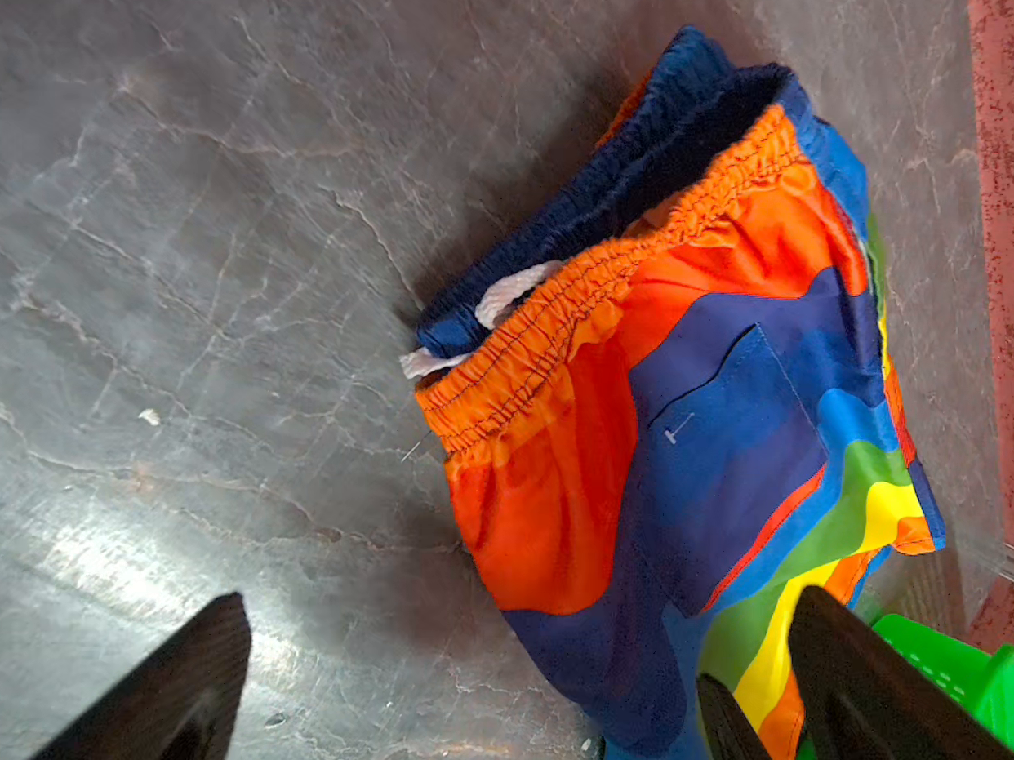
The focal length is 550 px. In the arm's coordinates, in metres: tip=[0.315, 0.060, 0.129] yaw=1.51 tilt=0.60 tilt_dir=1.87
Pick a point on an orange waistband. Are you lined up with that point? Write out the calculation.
Orange waistband: at (615, 278)
Spot straight below the gripper: (325, 382)
Offset right in the image ~ 0.077 m
Offset up in the image ~ 0.037 m
Image right, in the arm's axes = (cos(yaw), sin(yaw)) = (cos(1.51), sin(1.51)) = (0.061, 0.998)
Image up, in the arm's axes = (-sin(yaw), cos(yaw)) = (-0.998, 0.061)
Move = offset right * image right + offset up * image up = 0.077 * (0.061, 0.998) + 0.037 * (-0.998, 0.061) = (-0.032, 0.079) m
Goal = tip + move = (0.315, 0.060) + (-0.032, 0.079) = (0.283, 0.139) m
Length of the move = sqrt((-0.032)**2 + 0.079**2) = 0.085 m
Lined up (within 0.02 m)? 0.085 >= 0.02, so no
